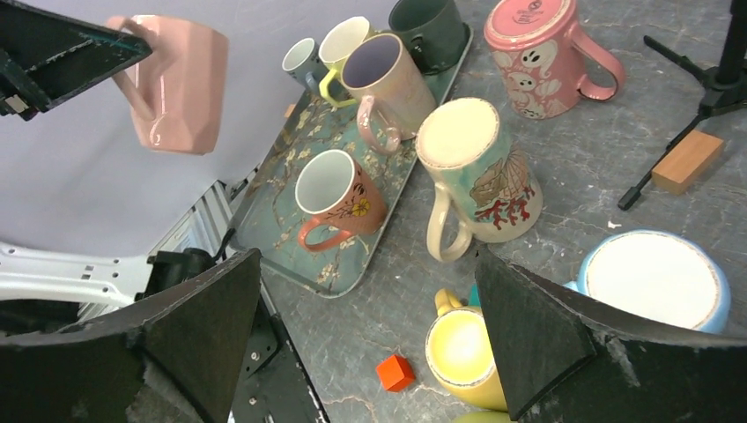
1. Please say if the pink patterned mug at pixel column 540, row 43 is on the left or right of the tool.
Right
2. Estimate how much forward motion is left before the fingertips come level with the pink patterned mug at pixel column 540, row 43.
26.4 cm
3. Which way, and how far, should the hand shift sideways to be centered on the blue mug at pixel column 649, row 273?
18.4 cm right
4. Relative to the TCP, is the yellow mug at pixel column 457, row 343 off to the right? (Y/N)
Y
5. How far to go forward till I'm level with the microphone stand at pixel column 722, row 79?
19.9 cm
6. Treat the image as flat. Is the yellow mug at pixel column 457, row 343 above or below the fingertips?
Below
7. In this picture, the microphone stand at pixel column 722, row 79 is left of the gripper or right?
Right
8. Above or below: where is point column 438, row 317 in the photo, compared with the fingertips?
Below
